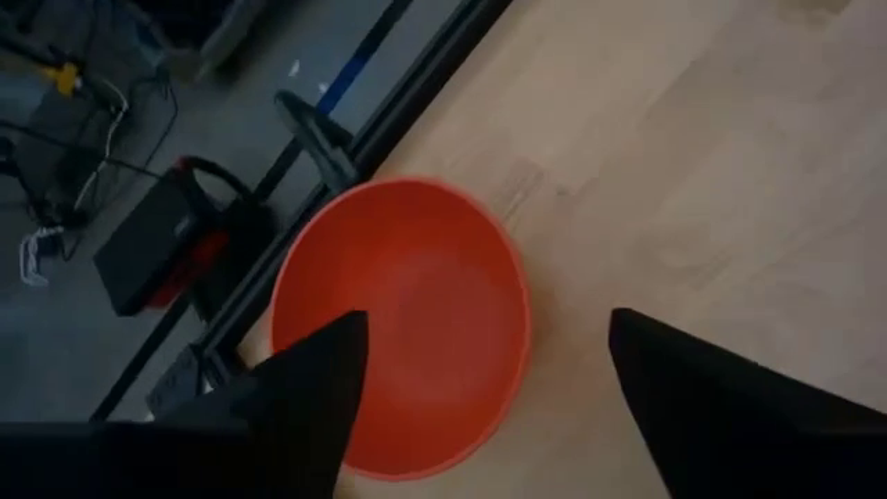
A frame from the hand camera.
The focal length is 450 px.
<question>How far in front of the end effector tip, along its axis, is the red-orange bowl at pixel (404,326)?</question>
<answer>Approximately 0.166 metres.</answer>
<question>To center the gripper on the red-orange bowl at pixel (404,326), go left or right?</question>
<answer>Left.</answer>
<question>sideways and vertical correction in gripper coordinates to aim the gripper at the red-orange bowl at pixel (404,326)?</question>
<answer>0.039 metres left; 0.091 metres down.</answer>
